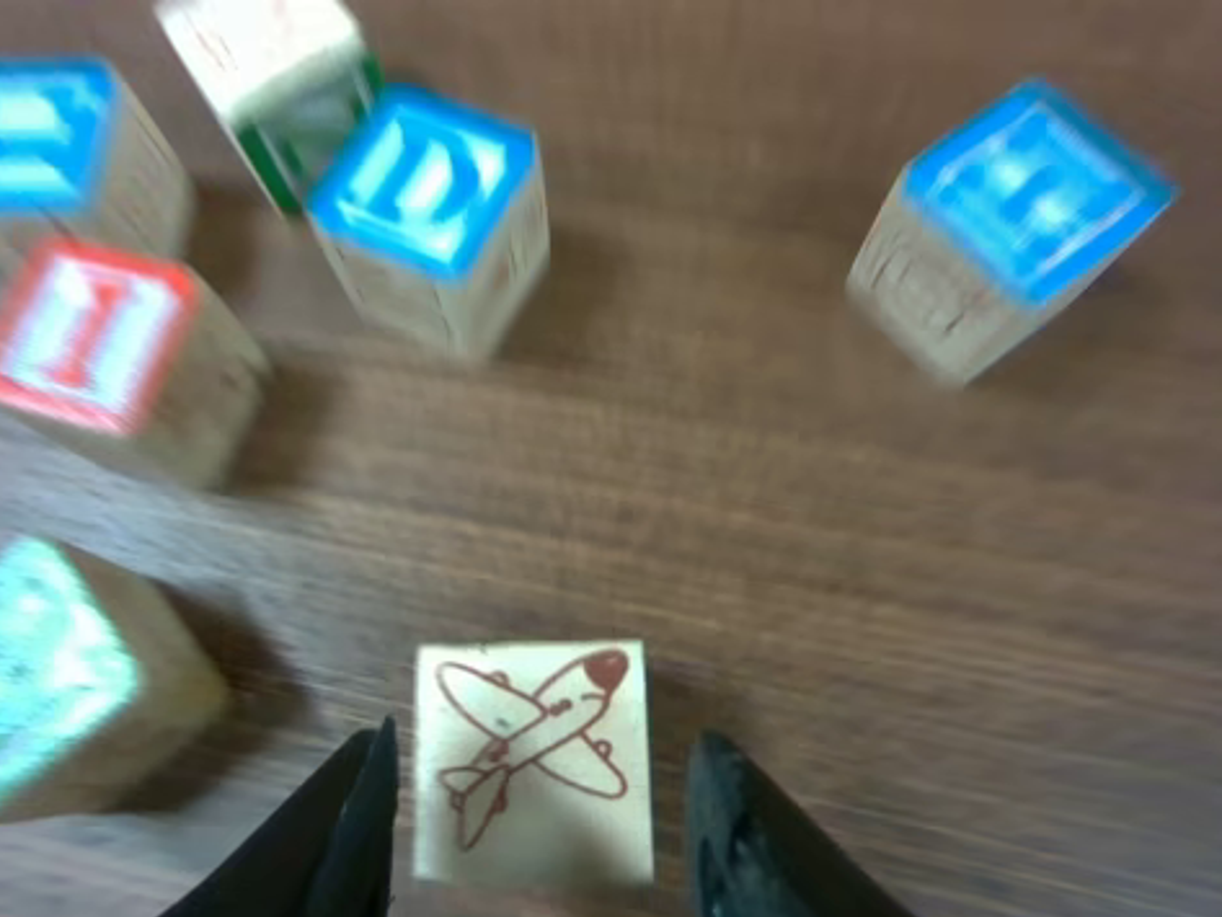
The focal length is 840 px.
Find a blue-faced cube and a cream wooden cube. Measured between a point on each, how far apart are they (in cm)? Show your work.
Blue-faced cube: pixel (427, 202), depth ≈ 13.7 cm
Cream wooden cube: pixel (122, 360), depth ≈ 13.1 cm
Gap across the image ≈ 5.4 cm
Depth gap = 13.7 - 13.1 = 0.6 cm
Total distance = √(gap across the image² + depth gap²) = √(5.4² + 0.6²) = 5.4 cm
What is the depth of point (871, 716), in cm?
13.4
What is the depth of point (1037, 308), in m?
0.127
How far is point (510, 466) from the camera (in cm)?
15.3
